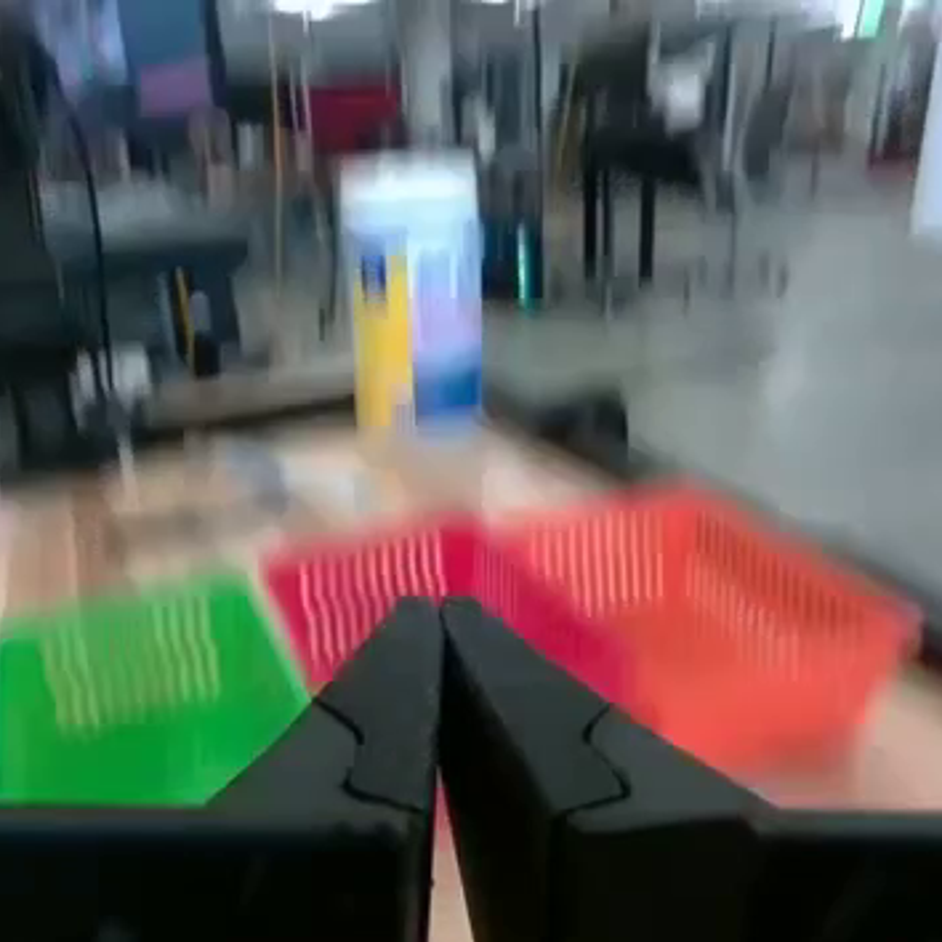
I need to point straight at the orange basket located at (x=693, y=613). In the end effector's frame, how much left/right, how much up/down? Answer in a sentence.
It's 16 centimeters right and 16 centimeters down in the gripper's frame.

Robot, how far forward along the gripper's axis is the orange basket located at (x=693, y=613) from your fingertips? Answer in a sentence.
Measured along the approach axis, the fingertips are short of the orange basket located at (x=693, y=613) by 29 centimeters.

